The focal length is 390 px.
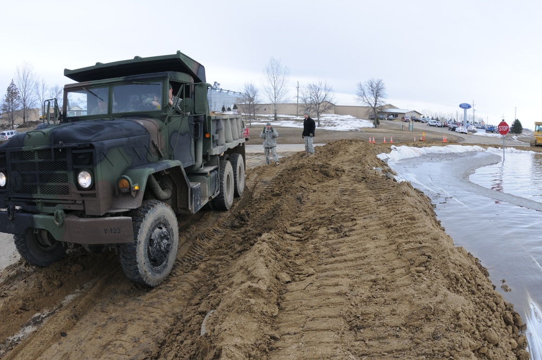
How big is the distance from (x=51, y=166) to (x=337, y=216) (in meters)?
3.96

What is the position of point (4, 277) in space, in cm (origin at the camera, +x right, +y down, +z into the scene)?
(-355, 129, 521)

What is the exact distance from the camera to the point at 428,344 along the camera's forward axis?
2.95m

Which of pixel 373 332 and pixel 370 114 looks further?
pixel 370 114

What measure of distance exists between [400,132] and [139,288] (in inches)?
1559

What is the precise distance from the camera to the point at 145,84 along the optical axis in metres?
5.69

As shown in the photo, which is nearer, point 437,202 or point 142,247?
point 142,247

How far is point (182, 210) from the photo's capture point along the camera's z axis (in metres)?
5.79

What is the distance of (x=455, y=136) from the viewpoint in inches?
1583

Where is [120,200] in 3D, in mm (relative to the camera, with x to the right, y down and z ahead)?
(-1680, 227, 4375)

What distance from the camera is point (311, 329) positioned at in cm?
345

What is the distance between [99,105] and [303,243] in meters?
3.57

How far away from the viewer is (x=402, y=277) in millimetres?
3984

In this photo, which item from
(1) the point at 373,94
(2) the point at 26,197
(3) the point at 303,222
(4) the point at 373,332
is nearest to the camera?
(4) the point at 373,332

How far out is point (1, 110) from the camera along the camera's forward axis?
3888 centimetres

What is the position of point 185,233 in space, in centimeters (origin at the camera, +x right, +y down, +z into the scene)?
(-146, 91, 665)

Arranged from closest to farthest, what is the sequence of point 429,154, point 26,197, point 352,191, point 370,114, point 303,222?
1. point 26,197
2. point 303,222
3. point 352,191
4. point 429,154
5. point 370,114

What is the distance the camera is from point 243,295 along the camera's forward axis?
3912 mm

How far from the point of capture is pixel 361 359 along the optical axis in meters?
2.96

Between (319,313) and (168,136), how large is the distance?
10.6 ft

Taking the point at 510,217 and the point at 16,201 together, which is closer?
the point at 16,201

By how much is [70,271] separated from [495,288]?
207 inches

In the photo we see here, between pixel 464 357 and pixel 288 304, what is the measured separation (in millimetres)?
1683
